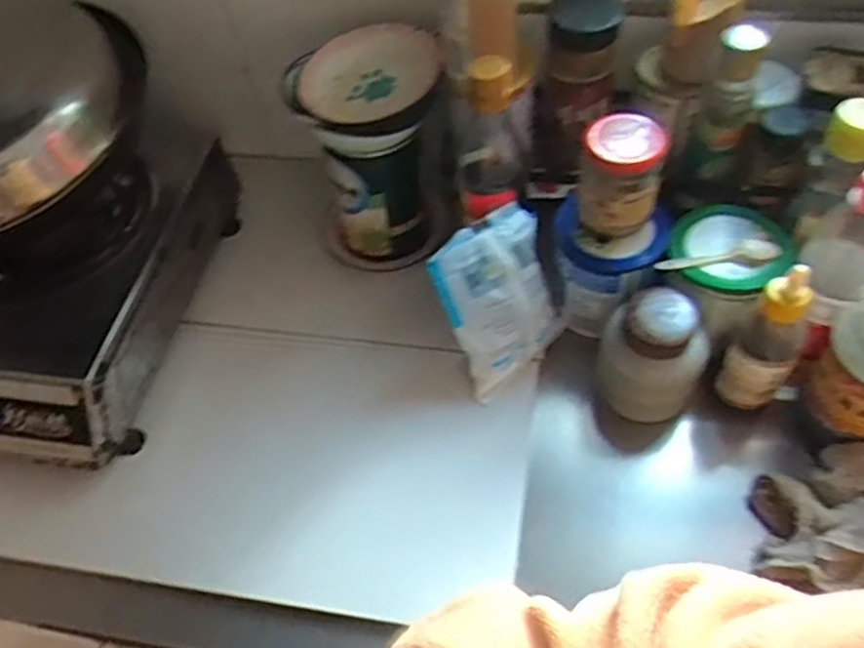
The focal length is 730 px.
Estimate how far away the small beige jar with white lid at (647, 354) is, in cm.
65.9
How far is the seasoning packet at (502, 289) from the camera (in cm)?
67.3
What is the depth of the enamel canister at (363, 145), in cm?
76.3
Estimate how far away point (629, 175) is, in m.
0.61
